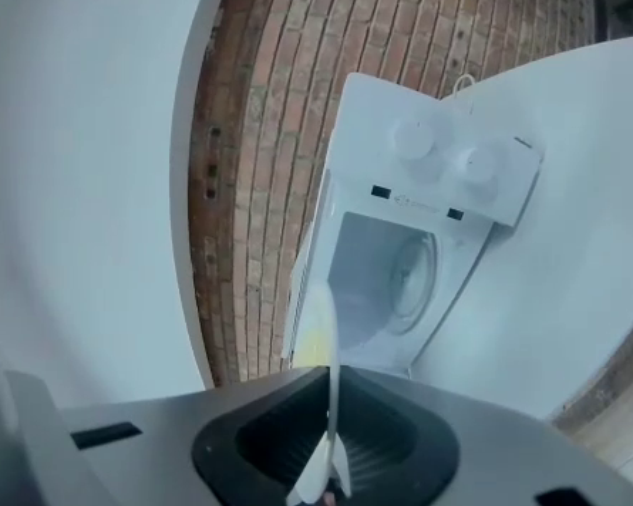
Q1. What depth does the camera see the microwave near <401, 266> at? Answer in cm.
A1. Maybe 46.2 centimeters.

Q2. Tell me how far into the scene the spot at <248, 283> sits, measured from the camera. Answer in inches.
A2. 32.0 inches or so.

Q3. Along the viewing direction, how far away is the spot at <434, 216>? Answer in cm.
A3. About 24.7 centimeters.

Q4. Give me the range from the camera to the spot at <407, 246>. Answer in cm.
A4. The camera is 45.1 centimeters from the spot at <407, 246>.

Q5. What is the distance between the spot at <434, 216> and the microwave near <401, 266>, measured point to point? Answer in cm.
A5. Roughly 23.3 centimeters in a straight line.

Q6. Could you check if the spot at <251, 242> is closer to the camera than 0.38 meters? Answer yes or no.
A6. No

